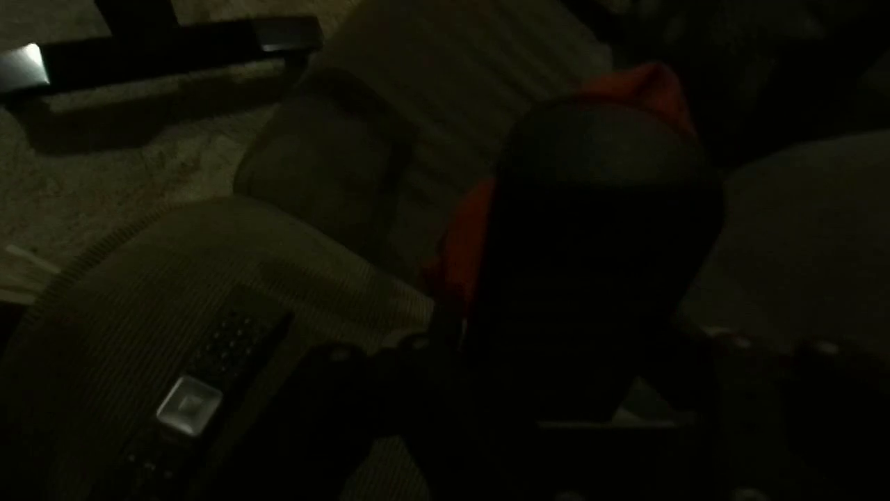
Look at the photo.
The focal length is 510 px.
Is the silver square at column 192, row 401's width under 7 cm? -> Yes.
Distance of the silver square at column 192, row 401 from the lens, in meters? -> Roughly 0.363 m.
